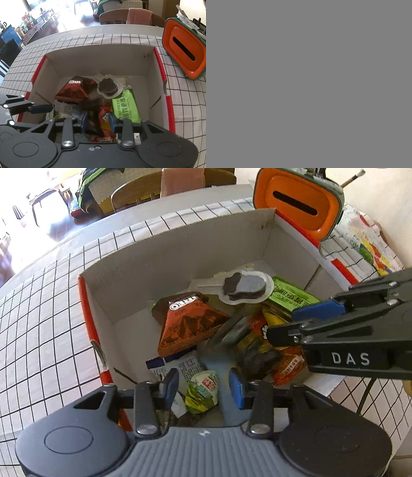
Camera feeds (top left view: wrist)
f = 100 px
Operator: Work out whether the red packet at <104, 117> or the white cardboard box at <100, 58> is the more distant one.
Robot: white cardboard box
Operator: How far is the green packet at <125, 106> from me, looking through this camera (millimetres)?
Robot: 178
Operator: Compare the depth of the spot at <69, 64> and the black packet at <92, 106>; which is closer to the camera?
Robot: black packet at <92, 106>
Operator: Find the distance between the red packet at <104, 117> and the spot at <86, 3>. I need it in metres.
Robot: 4.038
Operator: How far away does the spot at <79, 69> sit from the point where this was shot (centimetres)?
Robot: 28.8
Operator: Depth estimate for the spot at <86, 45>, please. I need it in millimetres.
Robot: 221
